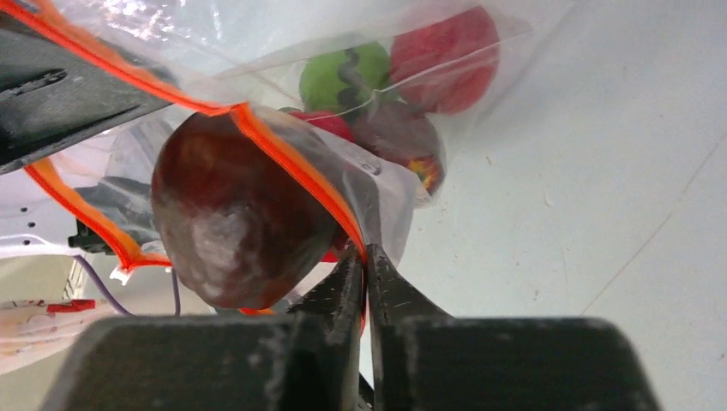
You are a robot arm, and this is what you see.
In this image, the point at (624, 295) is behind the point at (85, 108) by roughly 0.103 m.
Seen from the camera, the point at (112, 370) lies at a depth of 0.032 m.
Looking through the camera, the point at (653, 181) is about 0.235 m away.
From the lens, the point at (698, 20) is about 0.223 m away.
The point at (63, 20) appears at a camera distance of 0.120 m.
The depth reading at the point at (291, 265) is 0.143 m.
